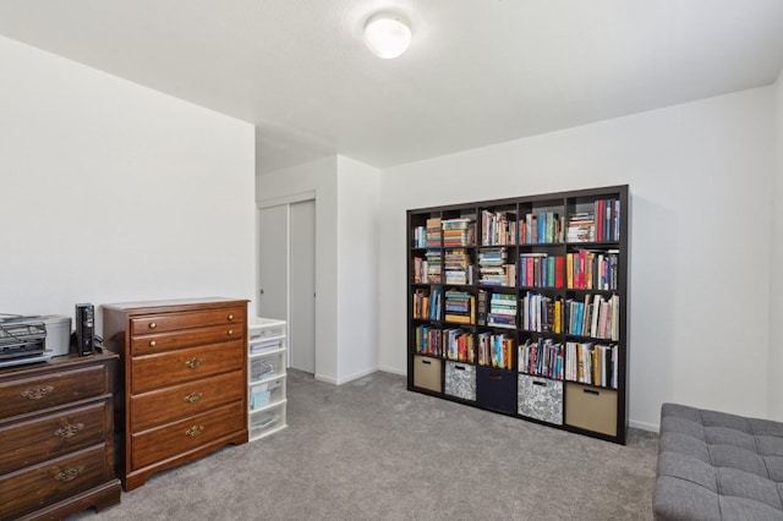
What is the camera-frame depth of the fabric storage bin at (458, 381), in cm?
339.6
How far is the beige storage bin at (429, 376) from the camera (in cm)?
361.4
